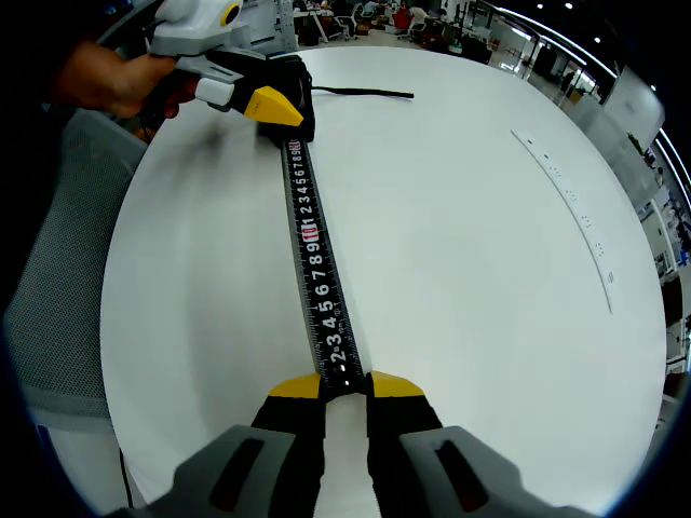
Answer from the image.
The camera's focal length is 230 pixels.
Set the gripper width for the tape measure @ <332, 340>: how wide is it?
About 2.2 cm.
